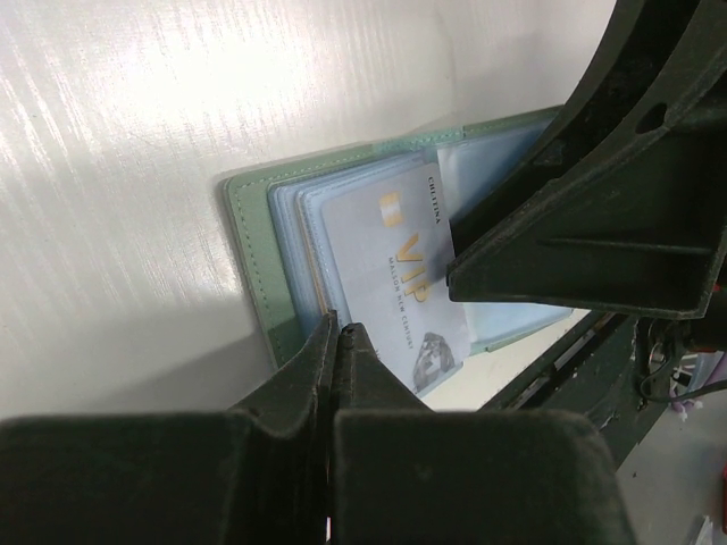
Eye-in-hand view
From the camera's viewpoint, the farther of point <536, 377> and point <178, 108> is point <536, 377>.
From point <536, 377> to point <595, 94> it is one hundred seventy-seven millimetres.
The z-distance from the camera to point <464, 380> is two hundred twenty-one millimetres.
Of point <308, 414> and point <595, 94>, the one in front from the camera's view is point <308, 414>.
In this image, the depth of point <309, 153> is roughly one hundred fifty-one millimetres.
